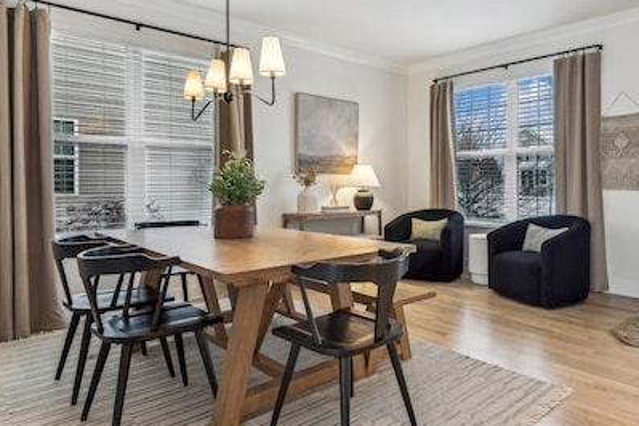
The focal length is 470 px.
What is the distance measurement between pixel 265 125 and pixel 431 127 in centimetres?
213

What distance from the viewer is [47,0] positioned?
3.72 metres

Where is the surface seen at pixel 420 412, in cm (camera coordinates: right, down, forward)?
(48, 93, 221)

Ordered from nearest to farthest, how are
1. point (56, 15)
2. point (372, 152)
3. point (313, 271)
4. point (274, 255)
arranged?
point (313, 271) < point (274, 255) < point (56, 15) < point (372, 152)

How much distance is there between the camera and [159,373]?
9.42ft

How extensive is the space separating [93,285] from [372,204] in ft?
12.4

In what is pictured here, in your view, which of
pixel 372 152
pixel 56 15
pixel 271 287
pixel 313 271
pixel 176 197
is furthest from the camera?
pixel 372 152

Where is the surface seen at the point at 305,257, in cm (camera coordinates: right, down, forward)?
(-5, 19, 218)

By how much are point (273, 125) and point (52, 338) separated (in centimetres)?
261

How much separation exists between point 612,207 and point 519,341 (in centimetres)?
198

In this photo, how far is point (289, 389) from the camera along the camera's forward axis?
7.53 feet

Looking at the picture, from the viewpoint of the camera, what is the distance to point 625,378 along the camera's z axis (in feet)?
7.98

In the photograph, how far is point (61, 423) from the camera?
7.71 feet

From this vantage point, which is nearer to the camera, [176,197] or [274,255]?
[274,255]

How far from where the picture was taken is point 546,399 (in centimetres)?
225

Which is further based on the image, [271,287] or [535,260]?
[535,260]

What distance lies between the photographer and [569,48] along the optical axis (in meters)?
4.41

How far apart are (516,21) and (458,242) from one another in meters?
2.33

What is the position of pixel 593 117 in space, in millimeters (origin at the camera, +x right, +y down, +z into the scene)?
(2611, -906, 4148)

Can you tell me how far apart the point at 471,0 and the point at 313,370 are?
10.7 feet

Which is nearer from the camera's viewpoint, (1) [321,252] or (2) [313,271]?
(2) [313,271]

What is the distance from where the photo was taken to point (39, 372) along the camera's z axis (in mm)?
2965

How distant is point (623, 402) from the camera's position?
2.17 m
